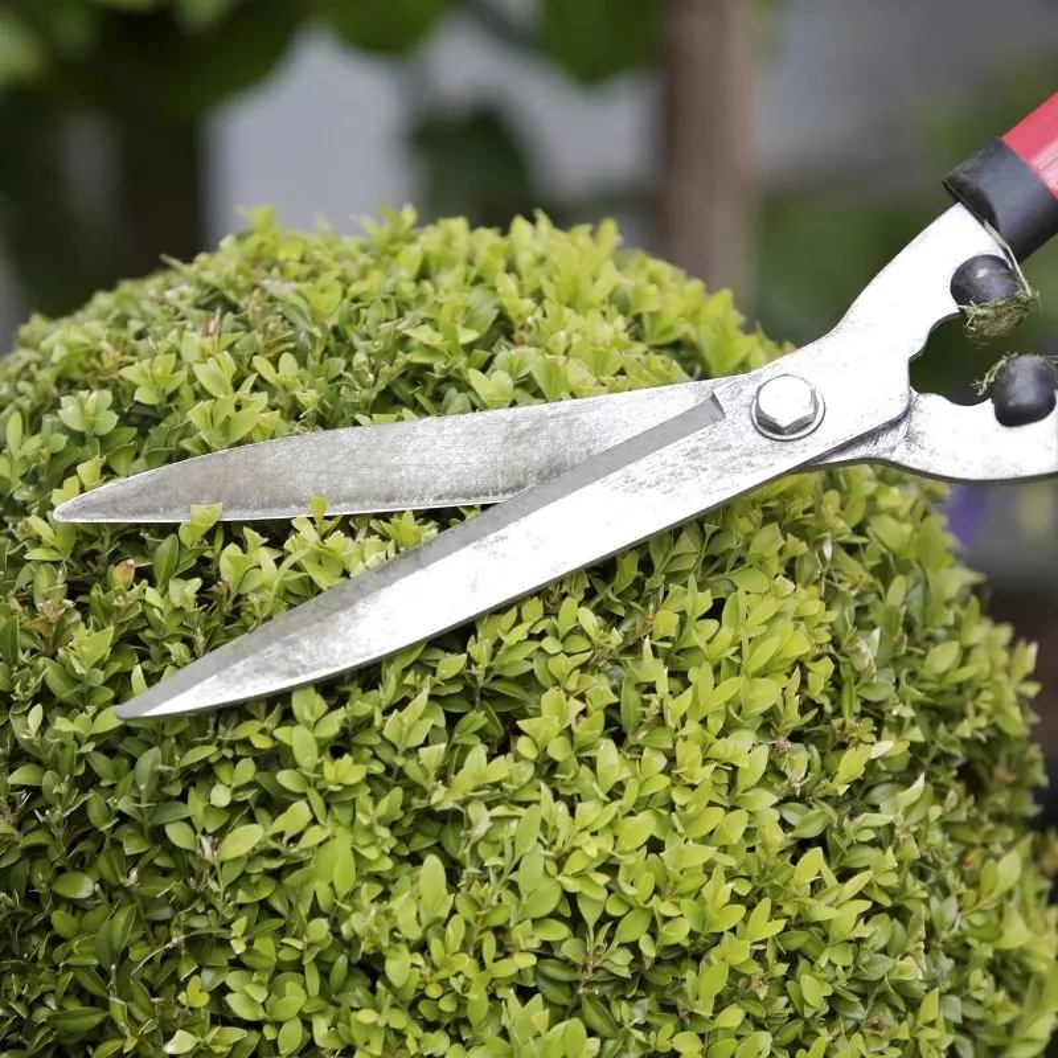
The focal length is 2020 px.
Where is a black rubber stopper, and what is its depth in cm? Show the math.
Position in the image: (984, 281)
Opposite edges: (951, 286), (1017, 277)
Size in pixels = sqrt((1017 - 951)^2 + (286 - 277)^2) = 67 px
Physical size: about 2.0 cm
Distance from the camera = focal length * physical size / size in pixels = 2020 * 2.0 / 67 = 60.3 cm
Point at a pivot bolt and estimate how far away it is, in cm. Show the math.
Position in the image: (787, 407)
Opposite edges: (753, 411), (821, 404)
Size in pixels = sqrt((821 - 753)^2 + (411 - 404)^2) = 68 px
Physical size: about 2.1 cm
Distance from the camera = focal length * physical size / size in pixels = 2020 * 2.1 / 68 = 62.4 cm
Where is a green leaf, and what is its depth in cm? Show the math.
Position in the image: (433, 890)
Opposite edges: (427, 925), (433, 856)
Size in pixels = sqrt((433 - 427)^2 + (925 - 856)^2) = 69 px
Physical size: about 2.0 cm
Distance from the camera = focal length * physical size / size in pixels = 2020 * 2.0 / 69 = 58.6 cm
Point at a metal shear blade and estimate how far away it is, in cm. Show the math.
Position in the image: (571, 475)
Opposite edges: (119, 713), (1000, 253)
Size in pixels = sqrt((1000 - 119)^2 + (713 - 253)^2) = 994 px
Physical size: about 30.1 cm
Distance from the camera = focal length * physical size / size in pixels = 2020 * 30.1 / 994 = 61.2 cm
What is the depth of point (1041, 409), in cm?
61.0
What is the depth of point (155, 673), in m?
0.597
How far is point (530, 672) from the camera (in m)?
0.605
